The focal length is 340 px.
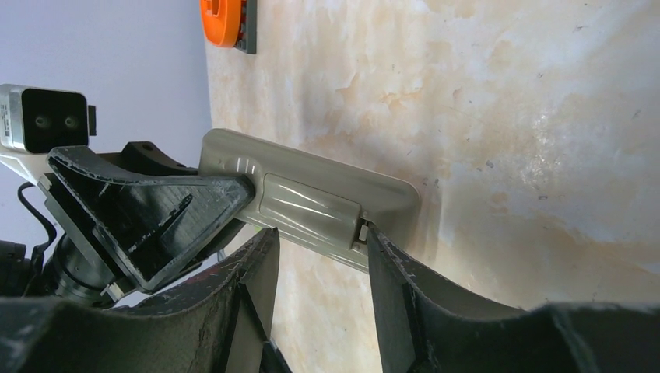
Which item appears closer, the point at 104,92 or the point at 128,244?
the point at 128,244

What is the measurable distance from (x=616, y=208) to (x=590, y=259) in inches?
0.69

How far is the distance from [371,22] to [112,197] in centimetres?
17.7

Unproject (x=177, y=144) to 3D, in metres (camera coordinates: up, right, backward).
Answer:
(0.084, -0.292, -0.640)

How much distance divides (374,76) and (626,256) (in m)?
0.13

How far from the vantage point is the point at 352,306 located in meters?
0.23

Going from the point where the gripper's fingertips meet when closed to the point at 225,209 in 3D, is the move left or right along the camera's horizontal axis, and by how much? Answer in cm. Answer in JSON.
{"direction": "left", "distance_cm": 5.3}

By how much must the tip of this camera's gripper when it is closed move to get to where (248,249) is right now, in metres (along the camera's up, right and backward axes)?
(0.000, -0.024, 0.035)

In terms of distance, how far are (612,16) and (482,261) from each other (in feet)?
0.29

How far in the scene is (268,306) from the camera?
4.80 inches

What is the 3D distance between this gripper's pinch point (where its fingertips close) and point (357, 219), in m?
0.02

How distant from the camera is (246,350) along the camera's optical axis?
9.2cm

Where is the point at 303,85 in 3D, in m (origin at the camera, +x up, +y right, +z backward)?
(0.079, -0.021, -0.256)

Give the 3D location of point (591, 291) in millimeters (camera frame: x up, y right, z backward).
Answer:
(-31, 79, -100)

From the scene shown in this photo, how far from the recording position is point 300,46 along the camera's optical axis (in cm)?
25.3

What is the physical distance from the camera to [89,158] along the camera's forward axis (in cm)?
20.1

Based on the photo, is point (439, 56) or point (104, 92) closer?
point (439, 56)

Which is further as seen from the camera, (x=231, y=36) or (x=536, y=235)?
(x=231, y=36)

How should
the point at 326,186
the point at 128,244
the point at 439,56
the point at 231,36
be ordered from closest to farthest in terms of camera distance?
the point at 439,56, the point at 326,186, the point at 128,244, the point at 231,36

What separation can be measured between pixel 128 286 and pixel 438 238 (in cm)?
17.1

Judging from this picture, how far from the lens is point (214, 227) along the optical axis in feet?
0.61

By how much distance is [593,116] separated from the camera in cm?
9.4

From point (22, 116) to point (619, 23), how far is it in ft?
0.93

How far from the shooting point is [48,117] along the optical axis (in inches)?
8.42

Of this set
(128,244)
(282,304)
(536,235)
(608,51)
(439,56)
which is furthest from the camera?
(282,304)

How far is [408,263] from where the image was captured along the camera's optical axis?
0.333 feet

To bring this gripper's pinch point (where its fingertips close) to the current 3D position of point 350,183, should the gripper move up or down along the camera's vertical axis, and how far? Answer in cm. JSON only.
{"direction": "up", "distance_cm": 2.3}
